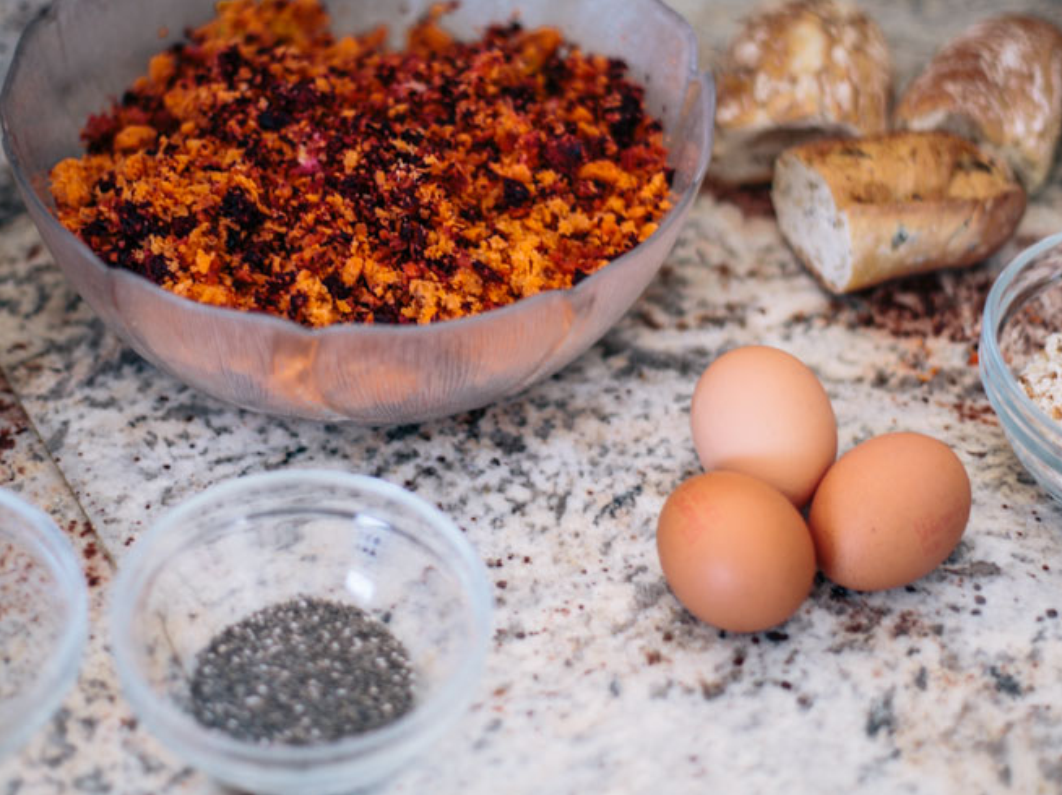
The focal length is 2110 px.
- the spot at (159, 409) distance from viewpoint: 68 centimetres
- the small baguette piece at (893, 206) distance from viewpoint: 70 centimetres
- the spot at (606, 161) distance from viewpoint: 68 centimetres
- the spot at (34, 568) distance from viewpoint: 62 centimetres
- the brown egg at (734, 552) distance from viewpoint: 59 centimetres
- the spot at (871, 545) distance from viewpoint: 60 centimetres
